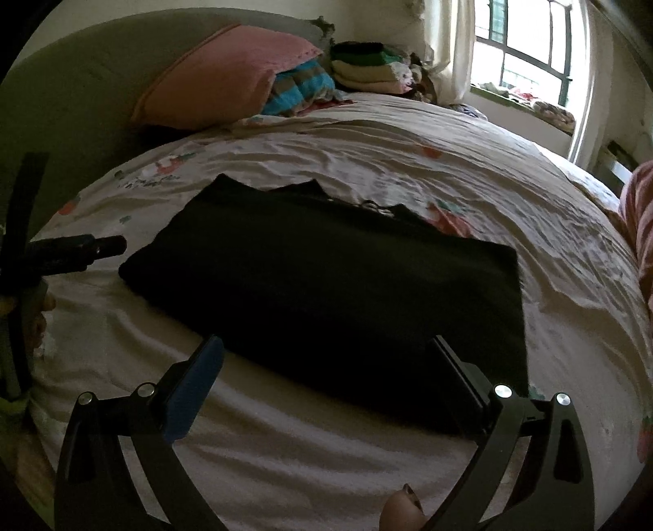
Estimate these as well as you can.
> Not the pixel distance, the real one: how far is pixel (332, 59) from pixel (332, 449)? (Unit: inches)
78.6
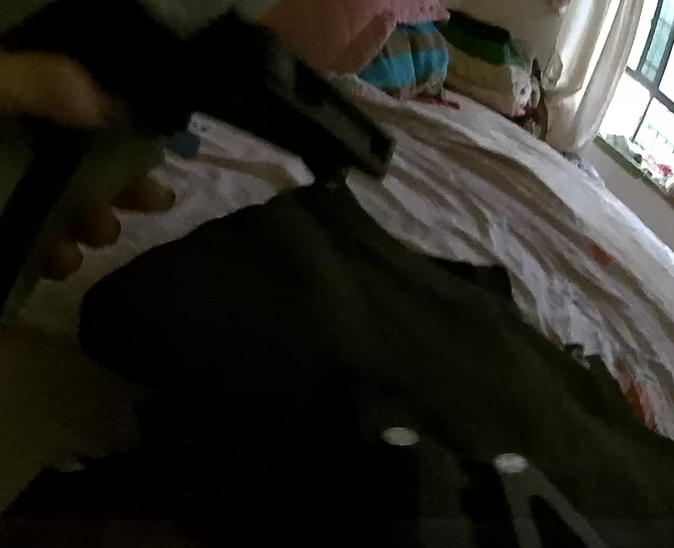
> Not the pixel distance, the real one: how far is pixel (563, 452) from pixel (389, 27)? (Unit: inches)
23.9
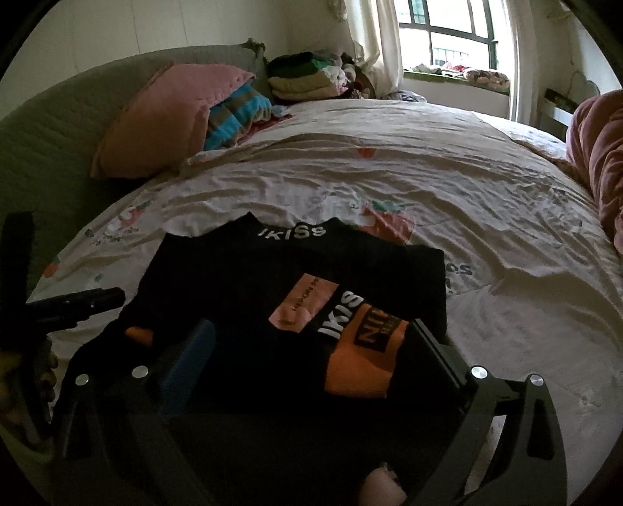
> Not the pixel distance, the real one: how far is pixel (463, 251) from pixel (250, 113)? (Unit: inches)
31.7
